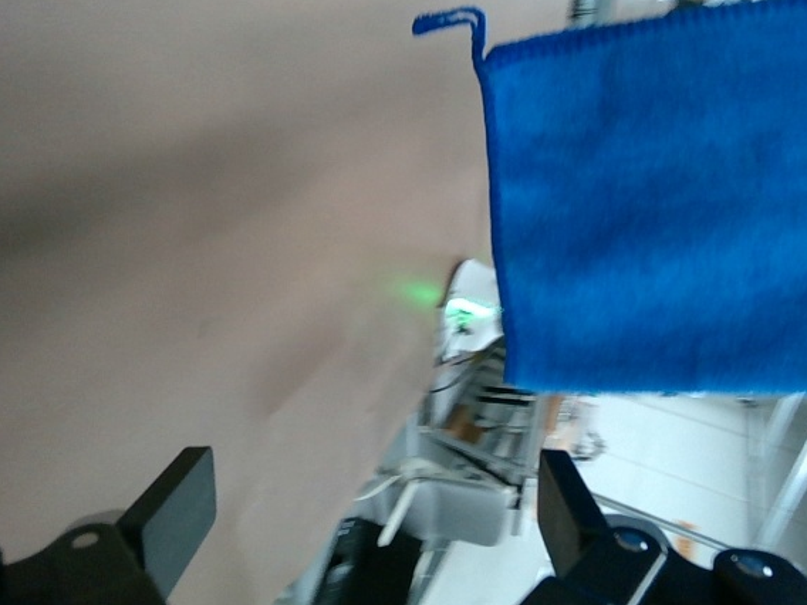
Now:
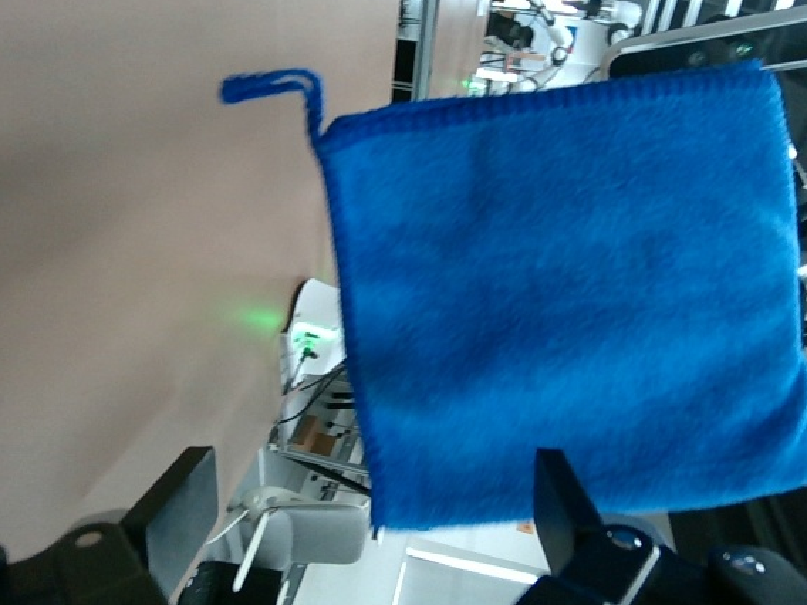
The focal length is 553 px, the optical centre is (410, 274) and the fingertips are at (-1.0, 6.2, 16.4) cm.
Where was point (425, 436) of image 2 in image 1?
[554, 310]
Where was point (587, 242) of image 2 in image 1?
[700, 142]
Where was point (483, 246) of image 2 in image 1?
[609, 149]
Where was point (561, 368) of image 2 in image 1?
[674, 255]
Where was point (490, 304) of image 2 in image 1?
[613, 200]
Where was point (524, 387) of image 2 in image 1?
[641, 271]
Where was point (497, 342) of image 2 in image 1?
[618, 231]
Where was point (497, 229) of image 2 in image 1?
[621, 135]
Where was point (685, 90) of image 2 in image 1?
[797, 5]
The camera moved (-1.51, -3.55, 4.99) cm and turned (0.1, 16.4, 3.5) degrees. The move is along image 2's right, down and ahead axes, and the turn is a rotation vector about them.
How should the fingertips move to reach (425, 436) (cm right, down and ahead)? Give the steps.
Match in image 1: (554, 310)
Lens distortion: small
Without the rotation = (554, 310) rotated by (-0.1, -16.4, -3.5) degrees = (395, 306)
Shift in y = 306 - 436 = -130 px
Pixels from centre = 306 - 274 = 32 px
Depth = (focal length * move down - pixels from centre * move ahead) / shift = (553 * (-3.55) - 32 * 4.99) / (-130) = (-1963.15 - 159.68) / (-130) = -2122.83 / (-130) = 16.3 cm
Right of the camera = (x - centre x) * depth / focal length = (425 - 410) * 16.3 / 553 = 0.4 cm
Down from the camera = (y - centre y) * depth / focal length = (436 - 274) * 16.3 / 553 = 4.8 cm
Offset = (right, down, depth) - fingertips = (0.4, 4.8, 16.3) - (-1.0, 6.2, 16.4) = (1.4, -1.4, -0.1) cm
If I closed now, would that point be between the fingertips? maybe
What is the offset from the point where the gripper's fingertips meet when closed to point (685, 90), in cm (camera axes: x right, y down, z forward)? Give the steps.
Match in image 1: (797, 5)
Lens distortion: small
Without the rotation = (797, 5) rotated by (-0.1, -16.4, -3.5) degrees = (582, 26)
Shift in x = 582 - 685 = -103 px
Pixels from centre = 582 - 410 = 172 px
Depth = (focal length * move right - pixels from centre * move ahead) / shift = (553 * (-1.51) - 172 * 4.99) / (-103) = (-835.03 - 858.28) / (-103) = -1693.31 / (-103) = 16.4 cm
Right of the camera = (x - centre x) * depth / focal length = (685 - 410) * 16.4 / 553 = 8.2 cm
Down from the camera = (y - centre y) * depth / focal length = (90 - 274) * 16.4 / 553 = -5.5 cm
Offset = (right, down, depth) - fingertips = (8.2, -5.5, 16.4) - (-1.0, 6.2, 16.4) = (9.2, -11.7, 0.0) cm
If I closed now, would that point be between the fingertips? no
